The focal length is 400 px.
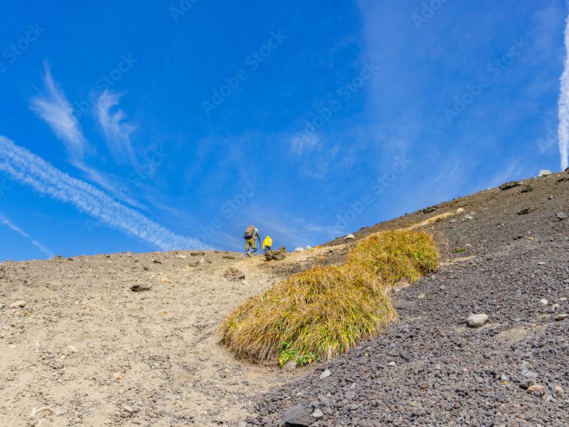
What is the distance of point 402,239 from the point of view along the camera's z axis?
910 centimetres

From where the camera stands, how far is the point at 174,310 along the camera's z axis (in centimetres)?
823

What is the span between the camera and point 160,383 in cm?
539

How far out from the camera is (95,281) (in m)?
9.30

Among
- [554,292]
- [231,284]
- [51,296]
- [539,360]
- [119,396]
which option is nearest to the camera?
[539,360]

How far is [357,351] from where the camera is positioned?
217 inches

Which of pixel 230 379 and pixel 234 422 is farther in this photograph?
pixel 230 379

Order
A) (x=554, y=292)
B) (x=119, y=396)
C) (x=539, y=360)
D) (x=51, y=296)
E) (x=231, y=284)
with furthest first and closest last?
(x=231, y=284)
(x=51, y=296)
(x=554, y=292)
(x=119, y=396)
(x=539, y=360)

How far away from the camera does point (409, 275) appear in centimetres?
829

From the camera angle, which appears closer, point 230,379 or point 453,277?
point 230,379

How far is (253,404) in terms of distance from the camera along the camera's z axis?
4815 mm

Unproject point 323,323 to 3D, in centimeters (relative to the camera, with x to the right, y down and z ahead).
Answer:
(60, 169, 603)

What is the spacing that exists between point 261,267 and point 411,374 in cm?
756

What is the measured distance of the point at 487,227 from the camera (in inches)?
426

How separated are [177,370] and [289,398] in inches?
76.5

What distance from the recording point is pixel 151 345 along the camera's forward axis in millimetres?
6549

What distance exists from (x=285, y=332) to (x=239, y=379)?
3.06 feet

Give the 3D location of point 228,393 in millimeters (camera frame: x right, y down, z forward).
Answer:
(-731, 2352, 5153)

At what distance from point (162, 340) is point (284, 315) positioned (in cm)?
226

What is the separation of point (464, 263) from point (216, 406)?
6.25 m

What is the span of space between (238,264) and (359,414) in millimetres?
8346

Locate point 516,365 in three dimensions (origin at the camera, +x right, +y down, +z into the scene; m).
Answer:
(2.44, 1.60, 4.14)

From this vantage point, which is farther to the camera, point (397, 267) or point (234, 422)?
point (397, 267)
